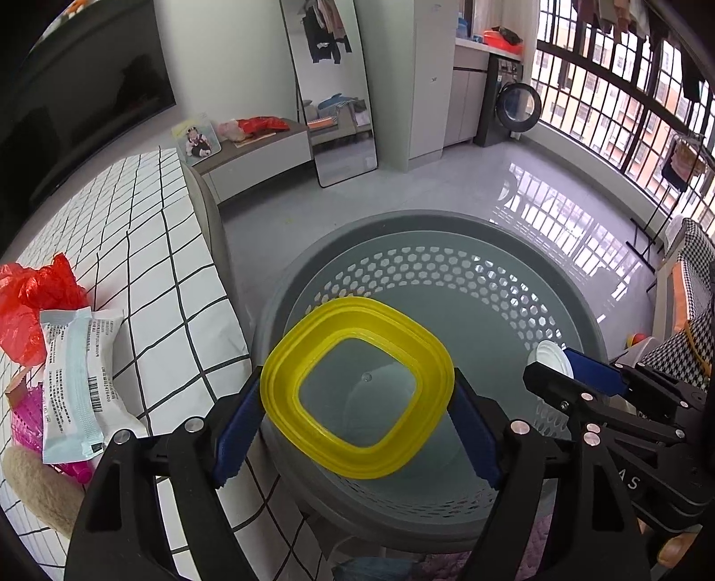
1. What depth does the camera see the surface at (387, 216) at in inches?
Approximately 9.1 inches
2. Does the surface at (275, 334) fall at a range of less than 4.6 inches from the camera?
No
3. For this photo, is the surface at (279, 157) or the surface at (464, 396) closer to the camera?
The surface at (464, 396)
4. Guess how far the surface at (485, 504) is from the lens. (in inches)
Approximately 5.2 inches
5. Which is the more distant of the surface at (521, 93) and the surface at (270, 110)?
The surface at (521, 93)
